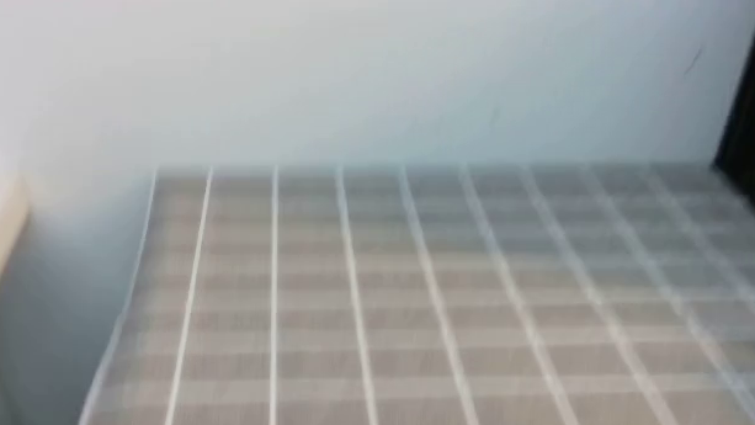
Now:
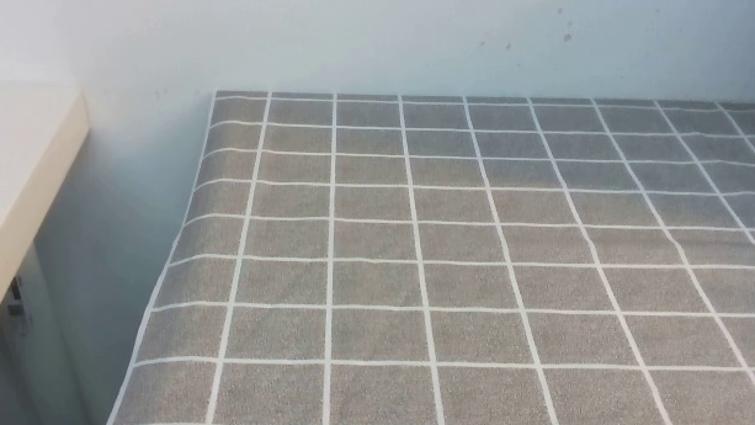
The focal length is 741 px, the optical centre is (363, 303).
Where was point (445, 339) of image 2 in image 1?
[388, 416]
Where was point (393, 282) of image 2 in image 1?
[336, 361]
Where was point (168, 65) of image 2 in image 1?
[110, 150]
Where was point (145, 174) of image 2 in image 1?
[90, 254]
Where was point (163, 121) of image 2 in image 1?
[107, 203]
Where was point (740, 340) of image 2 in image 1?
[670, 403]
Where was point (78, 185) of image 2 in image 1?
[21, 268]
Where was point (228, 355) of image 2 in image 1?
out of view
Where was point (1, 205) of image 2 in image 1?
out of view
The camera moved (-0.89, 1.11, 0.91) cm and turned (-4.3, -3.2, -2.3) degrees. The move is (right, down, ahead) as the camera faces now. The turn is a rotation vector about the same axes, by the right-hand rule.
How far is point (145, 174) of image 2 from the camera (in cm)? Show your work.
Same point in image 1: (90, 254)
Lens distortion: small
Without the rotation = (90, 254) rotated by (4.3, 3.2, 2.3) degrees = (137, 189)
Parallax in y = 189 - 174 = 15 px
Pixels from centre = 189 - 303 = -114 px
Depth = (focal length × move down - pixels from centre × move ahead) / parallax = (741 × 1.11 - (-114) × 0.91) / 15 = (822.51 - (-103.74)) / 15 = 926.25 / 15 = 61.8 cm
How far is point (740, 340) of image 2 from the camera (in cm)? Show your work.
Same point in image 1: (670, 403)
Lens distortion: small
Without the rotation = (670, 403) rotated by (4.3, 3.2, 2.3) degrees = (714, 362)
Parallax in x = 714 - 740 = -26 px
Pixels from centre = 714 - 363 = 351 px
Depth = (focal length × move right - pixels from centre × move ahead) / parallax = (741 × (-0.89) - 351 × 0.91) / (-26) = (-659.49 - 319.41) / (-26) = -978.9 / (-26) = 37.6 cm
